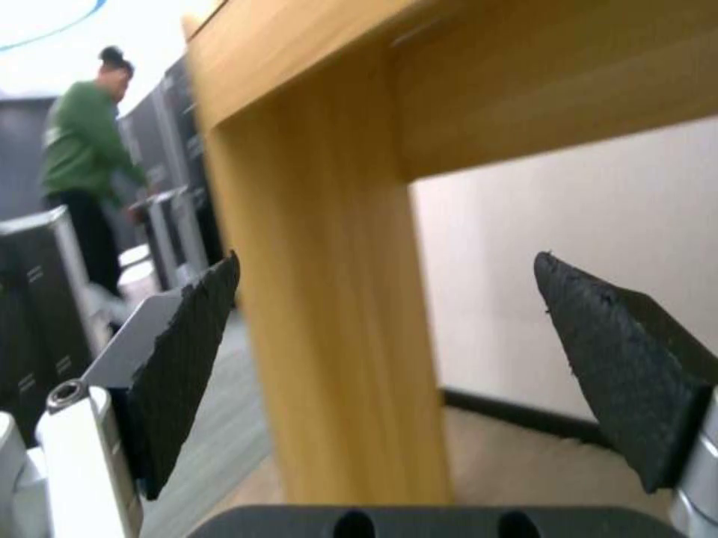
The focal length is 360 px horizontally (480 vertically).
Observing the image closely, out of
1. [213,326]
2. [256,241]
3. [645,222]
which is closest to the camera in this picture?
[213,326]

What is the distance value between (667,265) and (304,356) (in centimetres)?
73.2

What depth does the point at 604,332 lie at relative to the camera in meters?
0.092

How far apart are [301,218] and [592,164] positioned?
640mm

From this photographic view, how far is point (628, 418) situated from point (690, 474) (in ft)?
0.049

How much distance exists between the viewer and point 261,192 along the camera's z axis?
18.03 inches

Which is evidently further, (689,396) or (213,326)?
(213,326)

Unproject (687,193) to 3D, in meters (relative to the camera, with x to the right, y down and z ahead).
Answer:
(0.616, -0.104, 0.679)

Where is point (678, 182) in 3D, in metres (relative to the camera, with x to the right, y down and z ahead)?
(0.602, -0.119, 0.683)

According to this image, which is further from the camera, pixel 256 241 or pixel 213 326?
pixel 256 241

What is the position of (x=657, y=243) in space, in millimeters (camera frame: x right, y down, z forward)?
(597, -35, 726)

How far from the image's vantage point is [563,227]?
0.835 m

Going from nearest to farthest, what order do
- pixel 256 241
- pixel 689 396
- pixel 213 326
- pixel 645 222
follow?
1. pixel 689 396
2. pixel 213 326
3. pixel 256 241
4. pixel 645 222

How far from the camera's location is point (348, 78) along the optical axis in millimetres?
566

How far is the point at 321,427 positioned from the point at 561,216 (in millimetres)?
655

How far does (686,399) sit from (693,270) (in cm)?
85.5

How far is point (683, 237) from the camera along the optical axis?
0.696 metres

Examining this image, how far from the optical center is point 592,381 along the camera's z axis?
97mm

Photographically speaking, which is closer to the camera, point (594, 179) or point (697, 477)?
point (697, 477)

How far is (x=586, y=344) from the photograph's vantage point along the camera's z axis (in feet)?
0.324

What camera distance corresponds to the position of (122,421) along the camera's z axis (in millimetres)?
76

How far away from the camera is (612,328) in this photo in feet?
0.292
